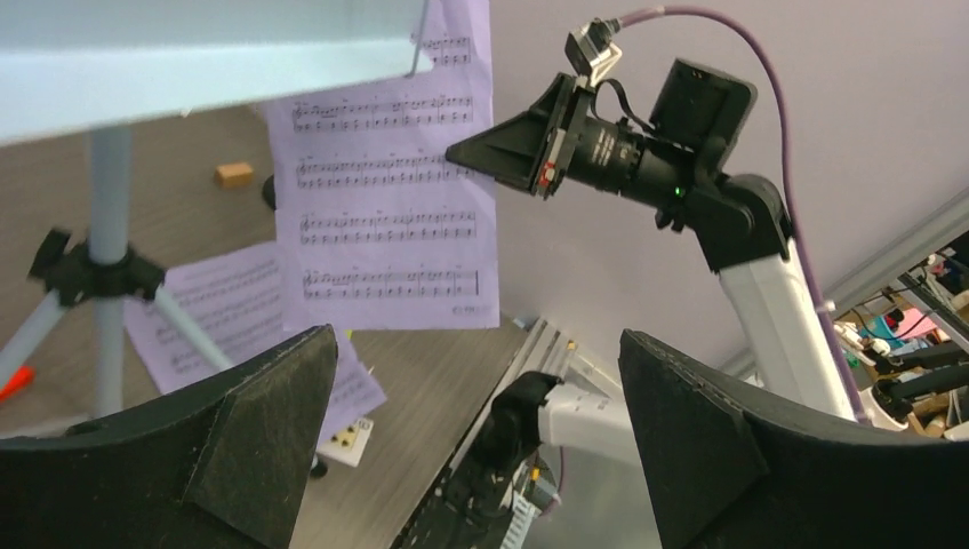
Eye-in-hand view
The approach-axis offset between the TCP and the sheet-music page at (x=385, y=214) is 9.9 inches.
The left-right offset of the sheet-music page at (x=385, y=214) with respect to the end effector is 3.4 inches left.
Measured sideways from the fingers, the position of the tripod leg at (x=38, y=325) is 10.7 inches left.
